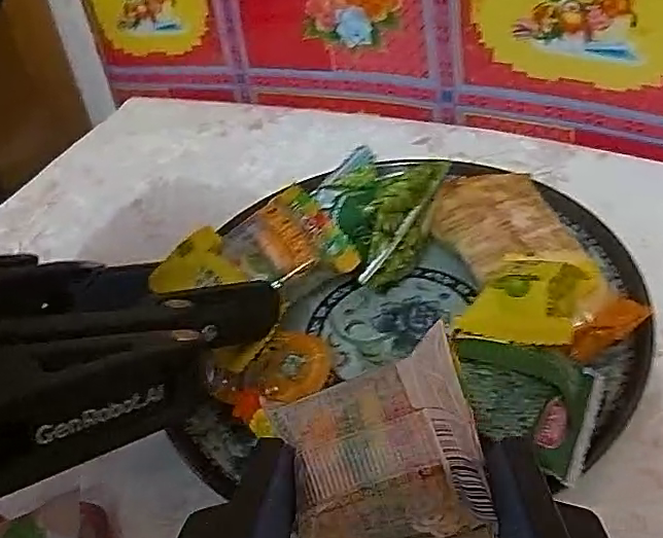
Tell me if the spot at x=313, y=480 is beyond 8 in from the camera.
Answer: No.
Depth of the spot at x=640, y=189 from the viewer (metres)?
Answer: 0.27 m.
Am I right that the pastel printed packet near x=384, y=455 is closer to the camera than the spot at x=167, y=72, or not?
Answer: Yes.
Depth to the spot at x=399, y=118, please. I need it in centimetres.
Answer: 38 cm.
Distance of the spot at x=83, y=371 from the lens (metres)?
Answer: 0.12 m.
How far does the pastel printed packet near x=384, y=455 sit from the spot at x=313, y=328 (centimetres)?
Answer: 12 cm.
